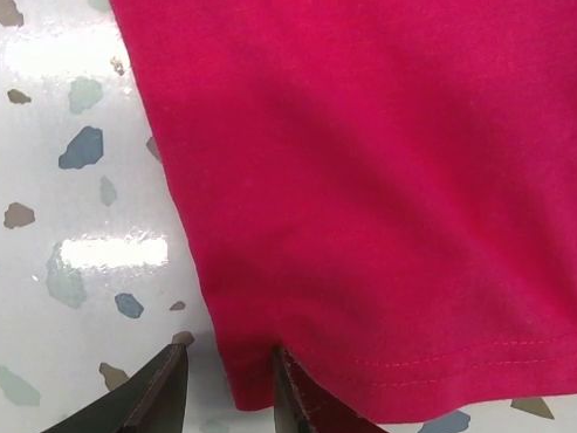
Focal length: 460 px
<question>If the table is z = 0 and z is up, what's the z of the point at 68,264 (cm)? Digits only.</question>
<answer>0.0</answer>
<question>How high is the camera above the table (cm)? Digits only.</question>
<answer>13.5</answer>
